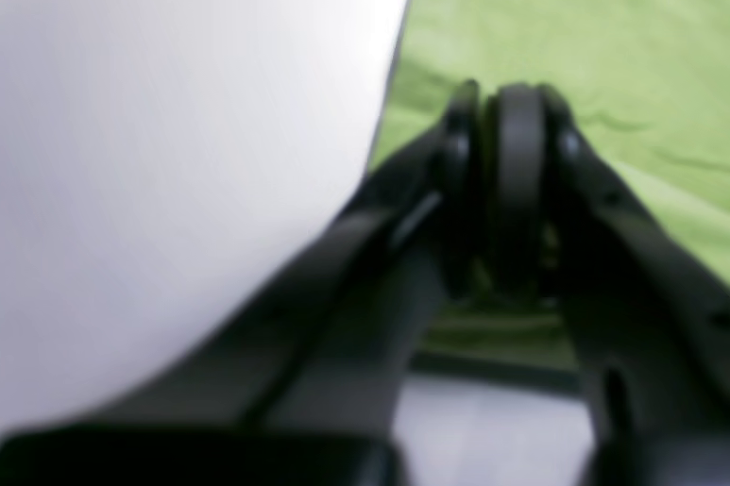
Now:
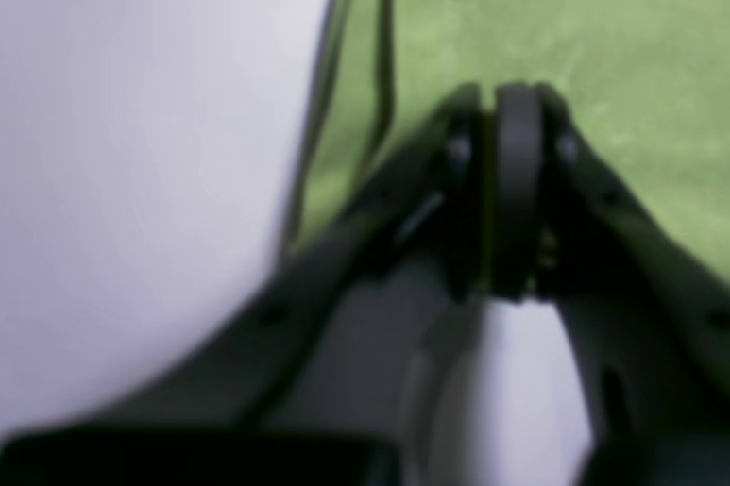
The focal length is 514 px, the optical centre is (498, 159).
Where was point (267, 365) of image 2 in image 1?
on the gripper
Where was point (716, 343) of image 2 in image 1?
on the gripper
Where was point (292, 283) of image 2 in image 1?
on the gripper
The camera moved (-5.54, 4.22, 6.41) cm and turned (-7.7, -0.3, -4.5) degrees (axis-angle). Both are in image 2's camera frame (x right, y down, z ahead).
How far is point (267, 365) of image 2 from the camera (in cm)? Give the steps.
Match in image 1: it moves with the camera, so can't triangulate
Depth by eye ≈ 5.5 cm
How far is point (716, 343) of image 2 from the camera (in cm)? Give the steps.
Match in image 1: it moves with the camera, so can't triangulate
Depth by eye ≈ 5.9 cm
